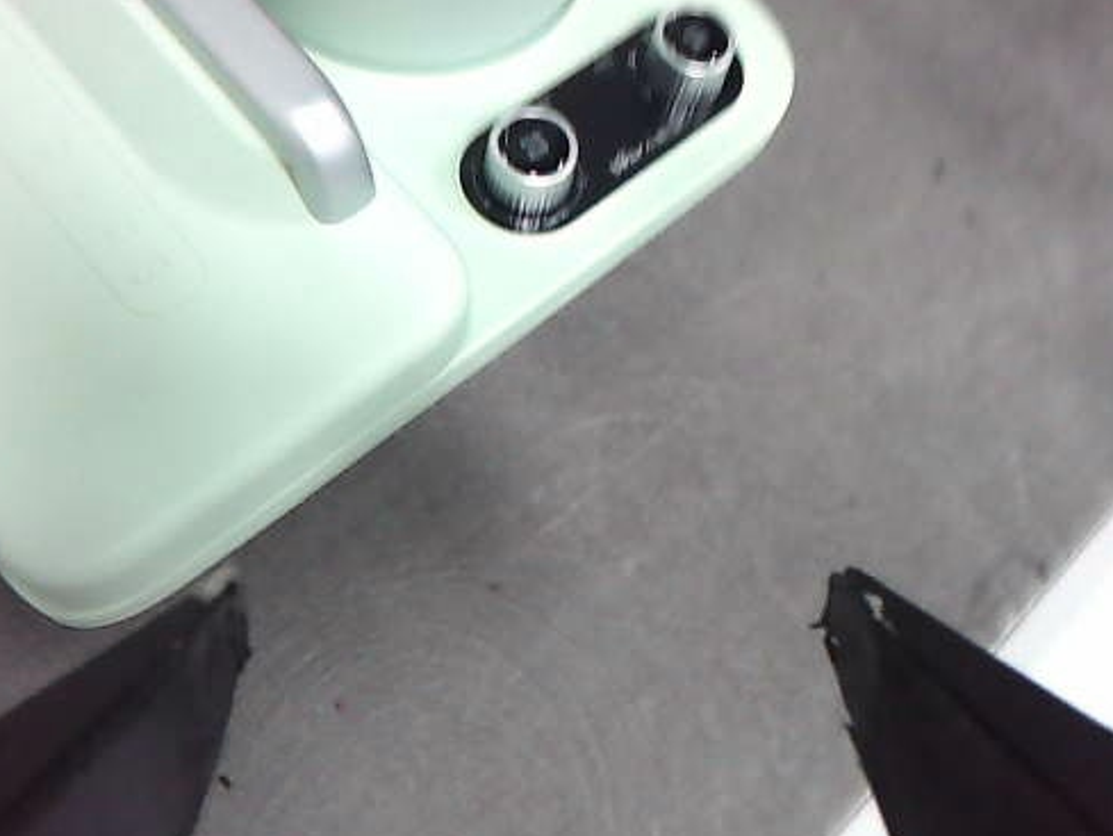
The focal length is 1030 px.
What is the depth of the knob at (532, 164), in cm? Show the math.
Physical size ~ 3.9 cm
Edges: (532, 108), (532, 217)
Size in the image = 217 - 108 = 109 px
Distance from the camera = focal length * physical size / size in the image = 1030 * 3.9 / 109 = 36.9 cm
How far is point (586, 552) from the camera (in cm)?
39.3
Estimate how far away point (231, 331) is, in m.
0.315
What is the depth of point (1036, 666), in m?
0.400
